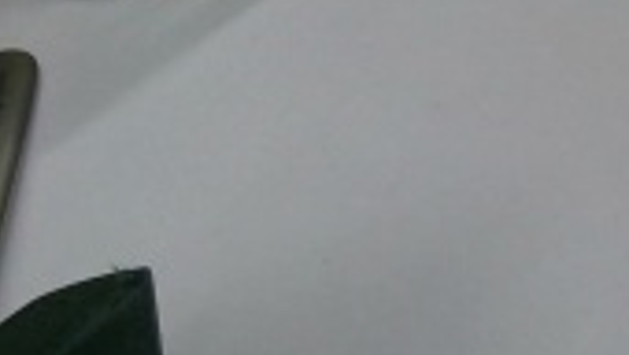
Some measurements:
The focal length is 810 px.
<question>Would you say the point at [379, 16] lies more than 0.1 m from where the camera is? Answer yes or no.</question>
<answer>Yes</answer>
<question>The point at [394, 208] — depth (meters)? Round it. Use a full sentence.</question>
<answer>From where the picture was taken, the point at [394, 208] is about 0.17 m away.</answer>
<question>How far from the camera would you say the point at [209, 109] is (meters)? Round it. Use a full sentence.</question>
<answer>The range from the camera to the point at [209, 109] is 0.19 m.</answer>
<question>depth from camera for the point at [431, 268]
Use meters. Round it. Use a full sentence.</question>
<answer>The camera depth at the point at [431, 268] is 0.16 m.</answer>
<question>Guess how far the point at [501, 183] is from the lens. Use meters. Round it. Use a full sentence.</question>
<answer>The estimated depth of the point at [501, 183] from the camera is 0.17 m.</answer>
